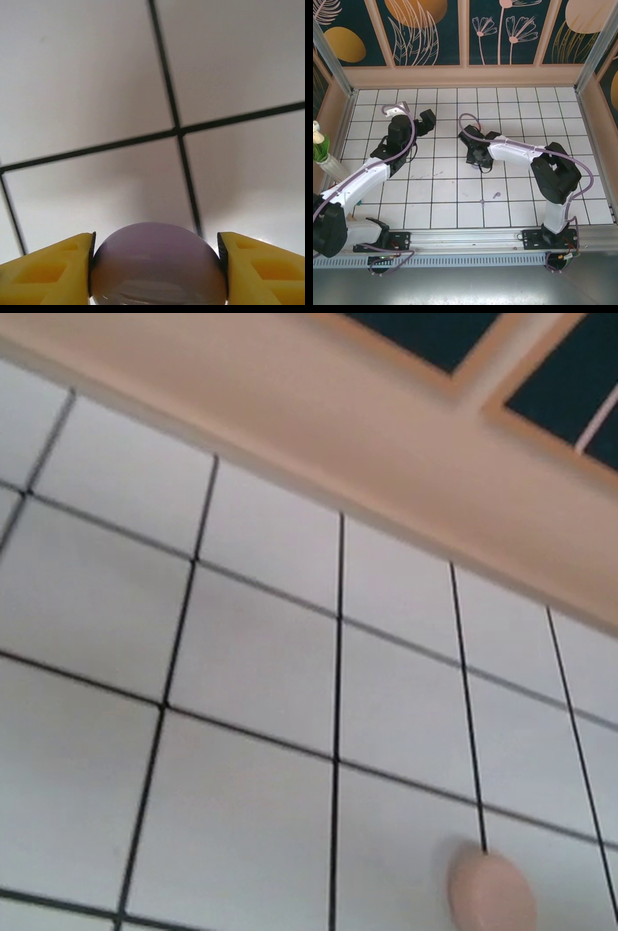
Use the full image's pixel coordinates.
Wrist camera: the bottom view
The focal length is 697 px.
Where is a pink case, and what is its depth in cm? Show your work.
Location: (492, 902)
Edge pixels: (458, 930), (518, 869)
Apparent span = √((518 − 458)² + (930 − 869)²) = 86 px
True span ≈ 4.7 cm
Distance from the camera = focal length × true span ÷ apparent span = 697 × 4.7 ÷ 86 = 38.1 cm
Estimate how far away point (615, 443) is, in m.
0.499
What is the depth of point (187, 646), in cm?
37.2
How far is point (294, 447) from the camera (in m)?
0.508
